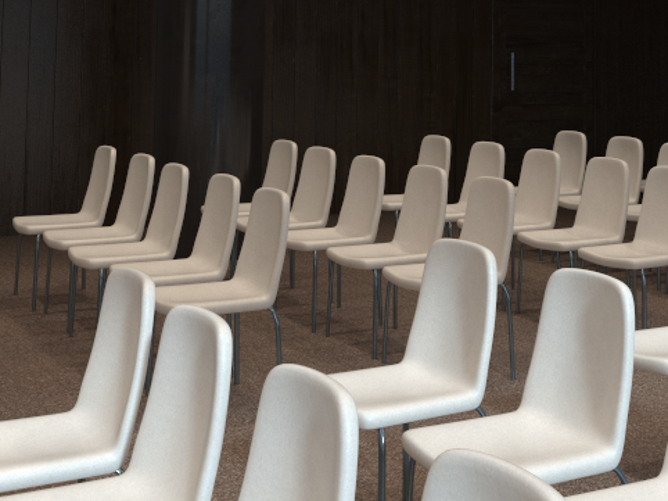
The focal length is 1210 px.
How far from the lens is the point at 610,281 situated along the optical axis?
349 centimetres

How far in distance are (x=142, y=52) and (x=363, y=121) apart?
222cm

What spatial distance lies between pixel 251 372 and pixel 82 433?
242cm

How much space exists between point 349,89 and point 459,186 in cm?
154

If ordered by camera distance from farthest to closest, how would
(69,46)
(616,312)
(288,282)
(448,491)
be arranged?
(69,46) > (288,282) > (616,312) > (448,491)

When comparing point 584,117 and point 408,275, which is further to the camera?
point 584,117

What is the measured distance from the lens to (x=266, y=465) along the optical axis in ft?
8.70

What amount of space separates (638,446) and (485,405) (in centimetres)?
75

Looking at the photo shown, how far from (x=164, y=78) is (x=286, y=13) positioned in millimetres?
2261

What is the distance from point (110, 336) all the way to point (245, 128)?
17.2 ft

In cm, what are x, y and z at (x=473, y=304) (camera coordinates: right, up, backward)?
(45, -17, -408)

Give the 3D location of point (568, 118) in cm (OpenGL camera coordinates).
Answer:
(240, 131, -1239)

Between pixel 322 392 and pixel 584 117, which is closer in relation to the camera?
pixel 322 392

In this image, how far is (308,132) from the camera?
36.1 feet

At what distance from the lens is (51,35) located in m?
9.81

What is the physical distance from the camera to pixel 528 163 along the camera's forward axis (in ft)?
25.4

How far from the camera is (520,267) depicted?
23.7 feet

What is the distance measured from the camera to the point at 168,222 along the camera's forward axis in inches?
260

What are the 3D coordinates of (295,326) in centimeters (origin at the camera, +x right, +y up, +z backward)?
(-20, -40, -694)

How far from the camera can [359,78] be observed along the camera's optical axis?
1117 cm

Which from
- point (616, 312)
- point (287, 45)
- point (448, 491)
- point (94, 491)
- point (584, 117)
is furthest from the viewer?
point (584, 117)

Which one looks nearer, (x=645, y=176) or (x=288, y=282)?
(x=288, y=282)

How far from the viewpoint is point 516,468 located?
1.99 meters
